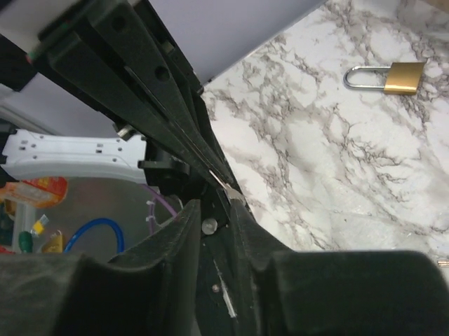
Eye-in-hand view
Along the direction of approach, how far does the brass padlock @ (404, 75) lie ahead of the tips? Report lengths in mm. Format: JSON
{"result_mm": 304}
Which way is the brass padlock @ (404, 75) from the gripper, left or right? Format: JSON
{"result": "right"}
